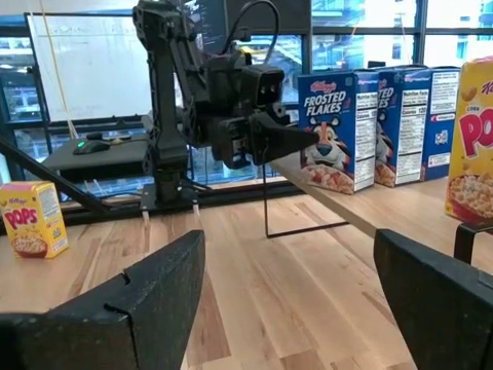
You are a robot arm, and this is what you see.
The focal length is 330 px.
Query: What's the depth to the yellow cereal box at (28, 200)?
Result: 52.2 cm
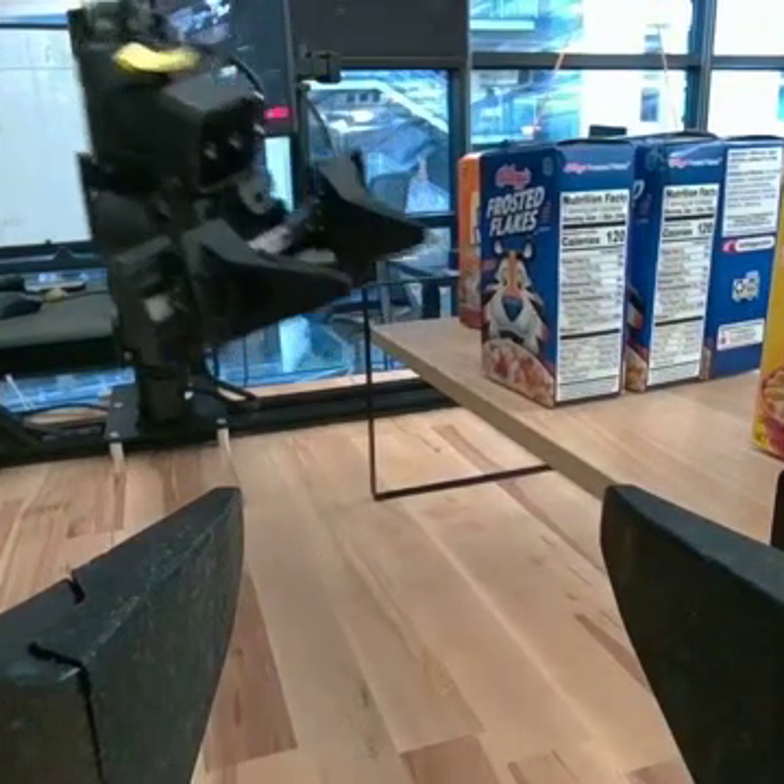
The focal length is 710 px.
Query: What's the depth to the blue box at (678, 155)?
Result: 32.6 cm
